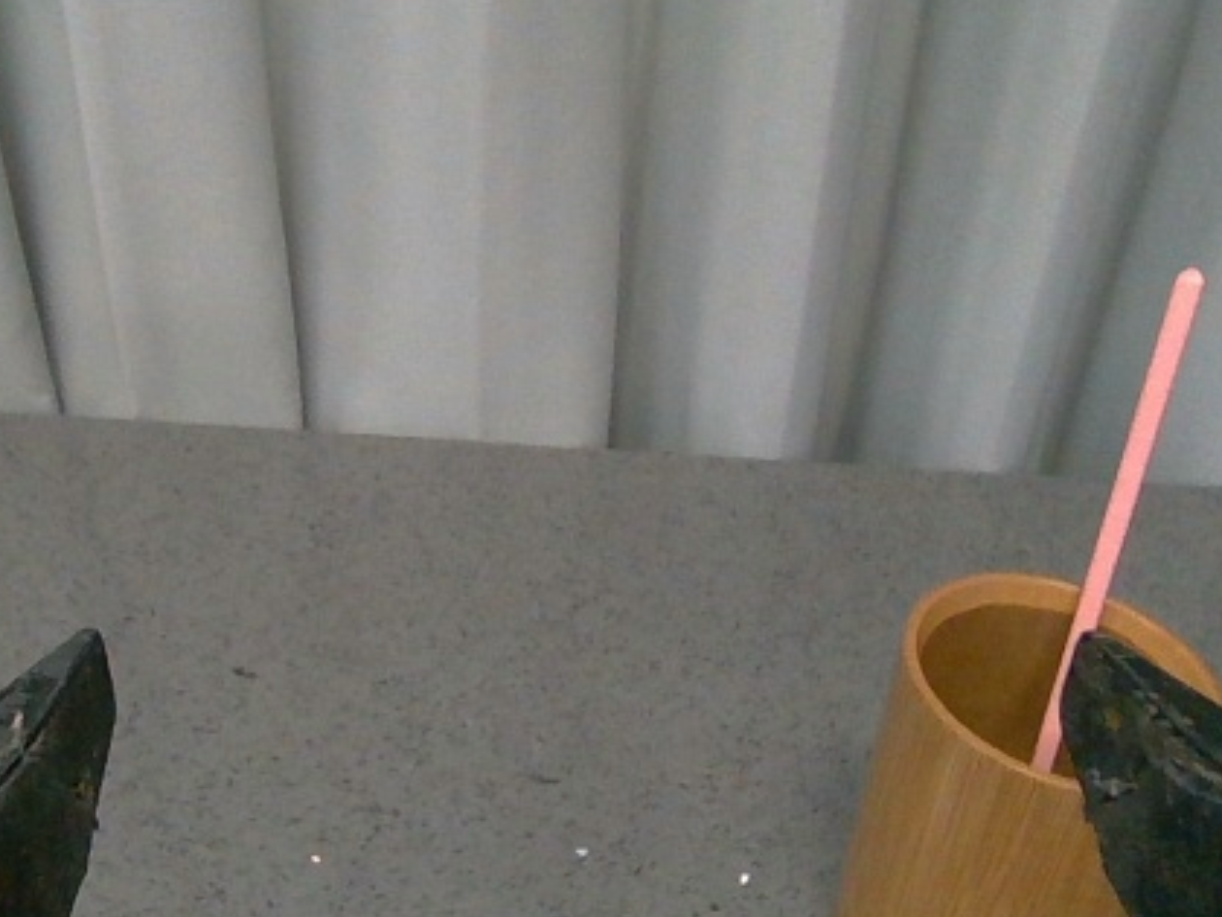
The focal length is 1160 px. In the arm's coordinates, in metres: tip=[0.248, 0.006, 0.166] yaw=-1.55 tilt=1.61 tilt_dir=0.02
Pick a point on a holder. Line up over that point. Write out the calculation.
Holder: pixel (993, 857)
Where the gripper would land: below the picture
Offset right in the picture ≈ 0.121 m
Offset up in the picture ≈ 0.129 m
Picture right, in the arm's axes = (cos(yaw), sin(yaw)) = (cos(-1.55), sin(-1.55)) = (0.021, -1.000)
Picture up, in the arm's axes = (-sin(yaw), cos(yaw)) = (1.000, 0.021)
Move = offset right × picture right + offset up × picture up = 0.121 × (0.021, -1.000) + 0.129 × (1.000, 0.021) = (0.132, -0.118) m
New position = tip + move = (0.248, 0.006) + (0.132, -0.118) = (0.380, -0.112) m
Length of the move = √(0.132² + (-0.118)²) = 0.177 m
Already lined up (within 0.02 m)? 0.177 ≥ 0.02, so no
